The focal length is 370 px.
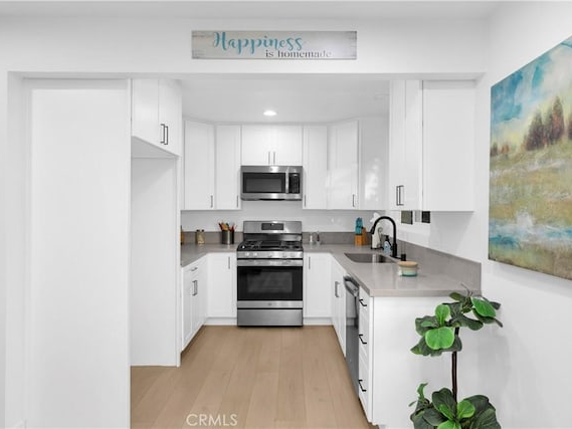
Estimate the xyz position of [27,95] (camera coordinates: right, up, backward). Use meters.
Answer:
(-1.51, 0.69, -2.11)

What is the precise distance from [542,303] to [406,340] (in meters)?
0.73

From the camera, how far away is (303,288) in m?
4.10

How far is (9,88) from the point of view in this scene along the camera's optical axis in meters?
2.01

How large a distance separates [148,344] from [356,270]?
1.90 meters

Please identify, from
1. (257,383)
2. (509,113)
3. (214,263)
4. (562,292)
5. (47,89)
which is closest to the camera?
(562,292)

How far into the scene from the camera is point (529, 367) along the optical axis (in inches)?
66.6

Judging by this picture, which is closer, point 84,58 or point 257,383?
point 84,58

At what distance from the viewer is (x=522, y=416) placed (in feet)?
5.66

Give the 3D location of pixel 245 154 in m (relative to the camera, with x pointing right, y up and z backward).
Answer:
(-0.49, 0.74, -4.46)

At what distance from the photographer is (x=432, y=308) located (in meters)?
2.12

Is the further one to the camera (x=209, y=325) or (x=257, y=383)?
(x=209, y=325)

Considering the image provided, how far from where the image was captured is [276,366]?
3128mm

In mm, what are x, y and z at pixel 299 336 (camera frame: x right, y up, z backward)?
(136, -1278, -3857)

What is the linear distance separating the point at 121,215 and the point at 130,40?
98 cm

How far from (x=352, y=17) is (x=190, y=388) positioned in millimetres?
2726

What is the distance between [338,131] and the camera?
14.4 feet

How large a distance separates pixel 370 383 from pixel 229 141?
3205 mm

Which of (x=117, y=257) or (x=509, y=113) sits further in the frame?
(x=117, y=257)

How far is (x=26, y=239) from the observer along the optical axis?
6.91 feet

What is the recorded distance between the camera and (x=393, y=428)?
210cm

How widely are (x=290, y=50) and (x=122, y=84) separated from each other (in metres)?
0.99

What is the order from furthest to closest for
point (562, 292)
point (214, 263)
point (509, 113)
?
point (214, 263) > point (509, 113) > point (562, 292)
